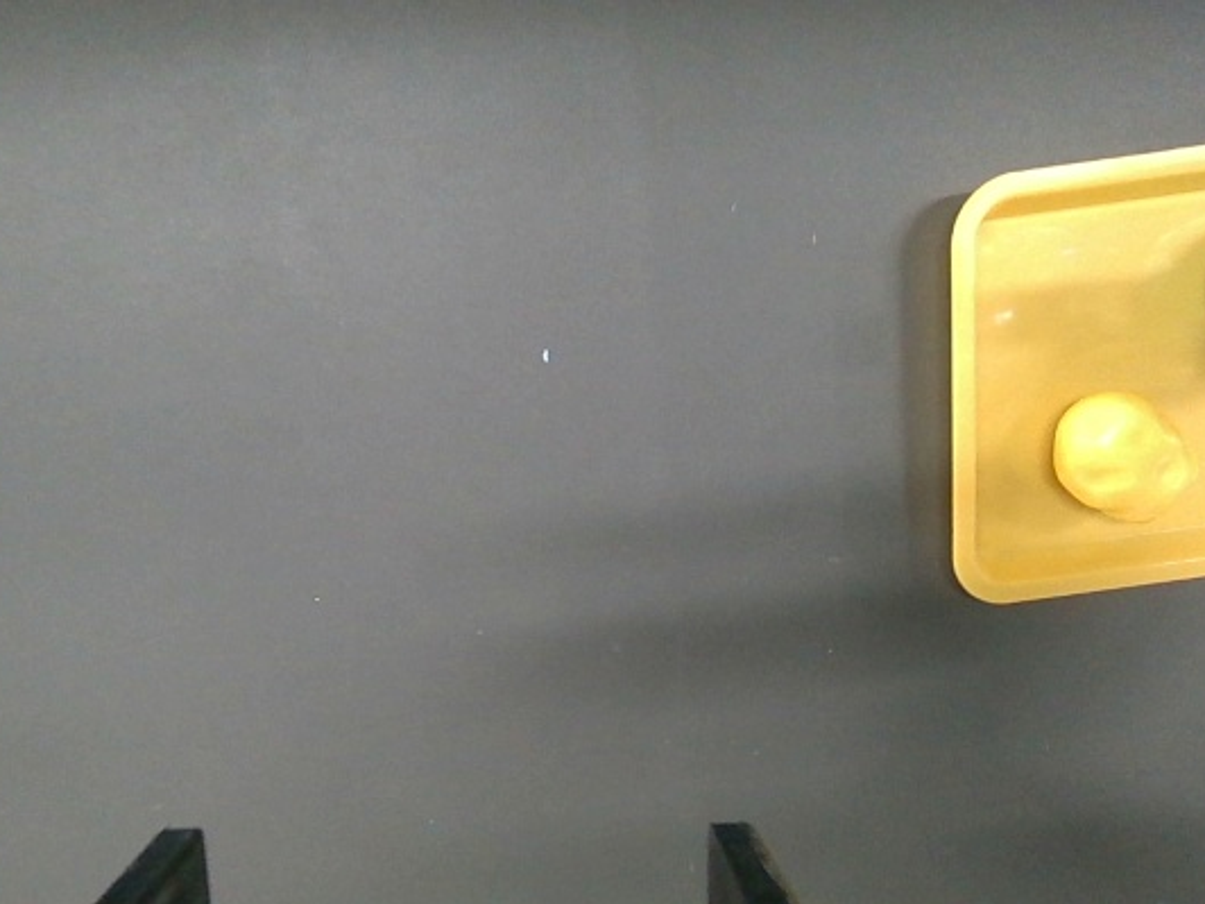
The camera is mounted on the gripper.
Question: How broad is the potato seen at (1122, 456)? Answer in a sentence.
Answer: I'd estimate 8 cm.

